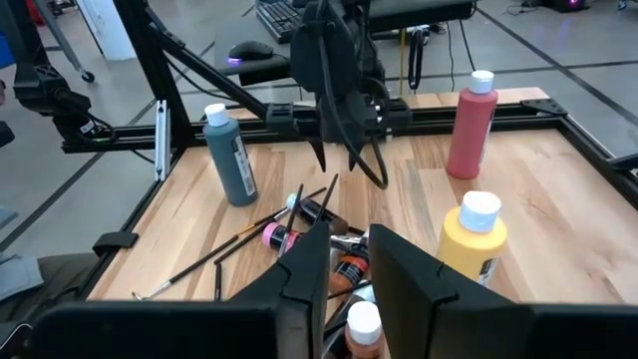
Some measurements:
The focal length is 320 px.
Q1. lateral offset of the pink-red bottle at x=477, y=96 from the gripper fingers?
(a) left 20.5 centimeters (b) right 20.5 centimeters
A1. b

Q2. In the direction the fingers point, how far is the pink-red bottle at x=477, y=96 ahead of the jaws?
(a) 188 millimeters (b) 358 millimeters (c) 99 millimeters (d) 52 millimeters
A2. b

